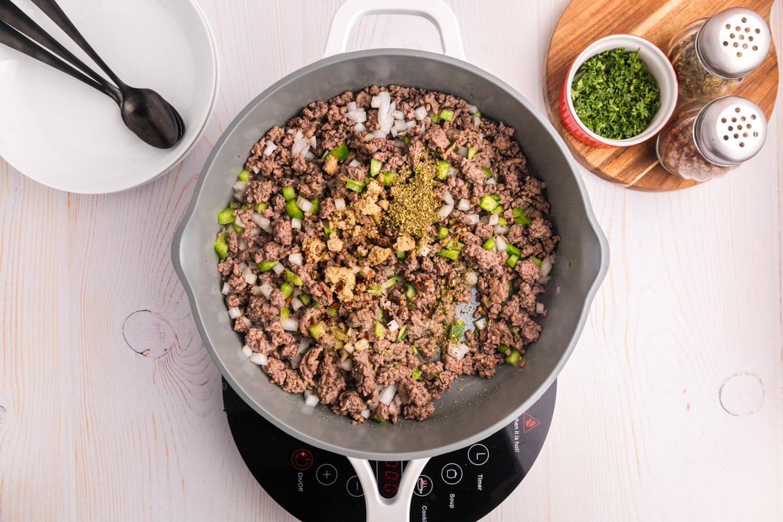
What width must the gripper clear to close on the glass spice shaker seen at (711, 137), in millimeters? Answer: Somewhere near 54 millimetres.
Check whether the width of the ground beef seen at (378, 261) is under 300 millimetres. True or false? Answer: true
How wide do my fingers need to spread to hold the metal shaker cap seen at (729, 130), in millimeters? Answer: Best guess: 47 millimetres.
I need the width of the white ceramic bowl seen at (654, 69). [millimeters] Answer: Close to 88 millimetres.
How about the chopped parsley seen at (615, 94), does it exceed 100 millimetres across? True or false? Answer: false
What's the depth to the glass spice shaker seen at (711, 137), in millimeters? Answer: Somewhere near 423 millimetres.
